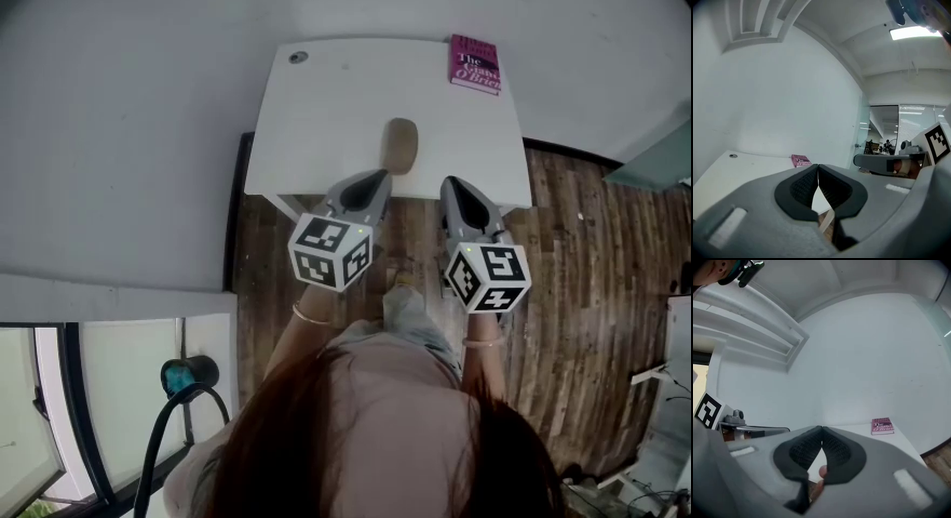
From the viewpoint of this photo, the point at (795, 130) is 809 millimetres away.
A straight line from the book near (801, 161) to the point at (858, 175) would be 693 millimetres long.
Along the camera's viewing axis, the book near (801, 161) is 673 millimetres out.
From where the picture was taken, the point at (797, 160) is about 671 millimetres away.
